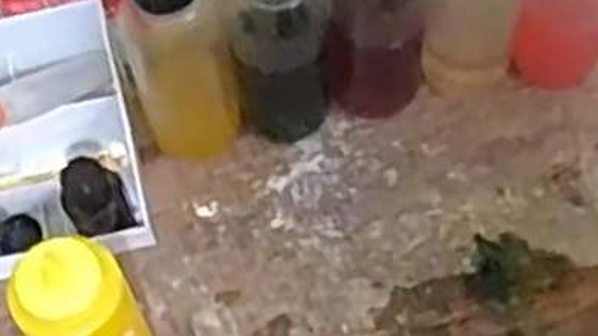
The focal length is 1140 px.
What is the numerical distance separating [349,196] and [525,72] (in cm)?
16.6

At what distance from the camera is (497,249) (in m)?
0.792

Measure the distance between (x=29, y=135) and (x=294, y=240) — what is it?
20.5 centimetres

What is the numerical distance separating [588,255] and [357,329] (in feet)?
0.556

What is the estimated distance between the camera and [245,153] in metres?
0.832

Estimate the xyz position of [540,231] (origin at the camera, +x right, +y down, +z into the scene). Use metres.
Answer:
(0.171, 0.045, 0.797)

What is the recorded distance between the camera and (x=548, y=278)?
0.781 metres

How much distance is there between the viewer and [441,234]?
799mm

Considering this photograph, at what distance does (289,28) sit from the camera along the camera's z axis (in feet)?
2.322

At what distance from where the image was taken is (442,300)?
2.536ft

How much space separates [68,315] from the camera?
59.6cm

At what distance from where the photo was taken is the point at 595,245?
788mm

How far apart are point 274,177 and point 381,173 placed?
0.077m

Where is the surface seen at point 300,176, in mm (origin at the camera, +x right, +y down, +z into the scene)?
(1, 6, 826)

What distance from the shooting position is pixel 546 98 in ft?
2.758

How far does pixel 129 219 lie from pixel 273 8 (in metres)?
0.186

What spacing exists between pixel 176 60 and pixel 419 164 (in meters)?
0.200

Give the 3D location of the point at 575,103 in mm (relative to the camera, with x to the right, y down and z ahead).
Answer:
(206, -48, 838)
